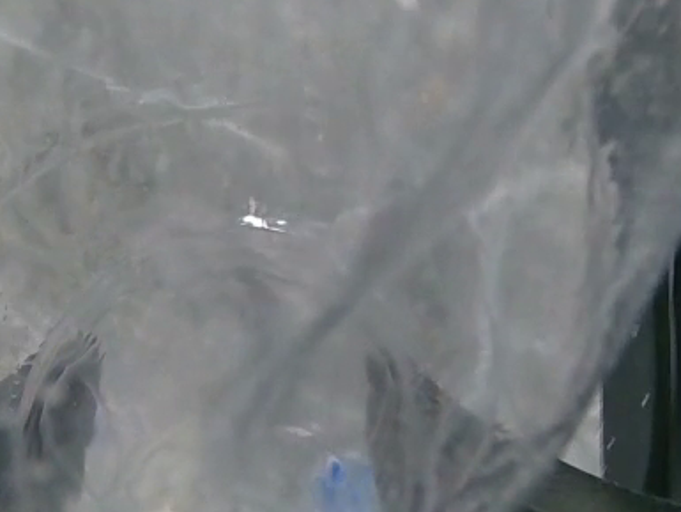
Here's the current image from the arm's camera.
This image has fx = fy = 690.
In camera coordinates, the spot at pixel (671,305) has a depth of 28 centimetres.
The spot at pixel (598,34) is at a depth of 31 centimetres.
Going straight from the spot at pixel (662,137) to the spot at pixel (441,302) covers 12 centimetres.
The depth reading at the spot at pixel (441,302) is 27 centimetres.
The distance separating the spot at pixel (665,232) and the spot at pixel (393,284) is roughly 11 centimetres.
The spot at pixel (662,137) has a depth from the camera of 30 centimetres.
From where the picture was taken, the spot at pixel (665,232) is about 29 centimetres away.
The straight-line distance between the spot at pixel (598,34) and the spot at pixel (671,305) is 12 centimetres.
